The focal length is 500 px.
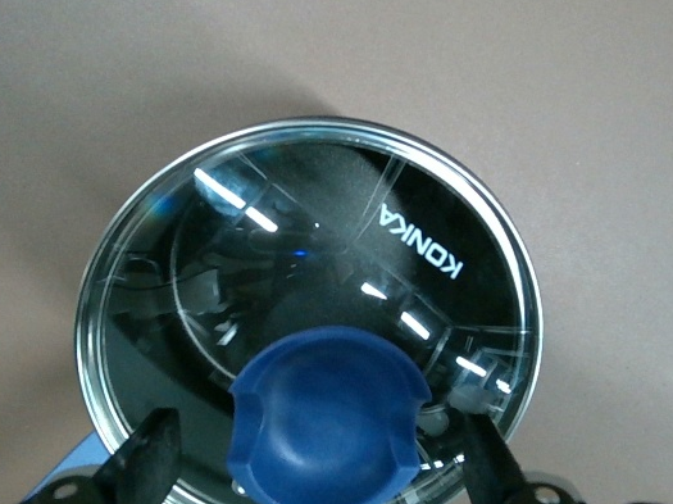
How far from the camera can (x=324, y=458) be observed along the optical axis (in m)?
0.143

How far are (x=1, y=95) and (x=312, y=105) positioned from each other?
0.467 feet

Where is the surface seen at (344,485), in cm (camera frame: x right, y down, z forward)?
(0.2, 6.7, 14.2)

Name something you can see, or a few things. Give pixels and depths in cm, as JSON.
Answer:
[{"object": "blue knob", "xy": [324, 422], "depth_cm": 14.2}]

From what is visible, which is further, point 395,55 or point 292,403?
point 395,55

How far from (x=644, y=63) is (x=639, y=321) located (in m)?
0.145

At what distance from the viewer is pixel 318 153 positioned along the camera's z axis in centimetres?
20.8

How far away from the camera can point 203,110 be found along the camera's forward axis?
240mm

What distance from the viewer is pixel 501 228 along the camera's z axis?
0.174 meters

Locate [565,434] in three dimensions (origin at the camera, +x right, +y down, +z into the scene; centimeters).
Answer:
(14.4, 11.4, 30.4)

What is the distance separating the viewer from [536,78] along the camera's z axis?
0.247 metres

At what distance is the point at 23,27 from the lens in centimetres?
22.6

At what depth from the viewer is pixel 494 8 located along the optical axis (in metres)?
0.237

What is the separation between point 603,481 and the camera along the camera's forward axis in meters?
0.315

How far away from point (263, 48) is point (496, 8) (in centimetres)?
11.4

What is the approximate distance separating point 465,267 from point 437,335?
0.033 metres

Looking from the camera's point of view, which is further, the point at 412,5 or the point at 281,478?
the point at 412,5

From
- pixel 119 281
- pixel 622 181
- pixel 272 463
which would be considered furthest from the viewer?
pixel 622 181
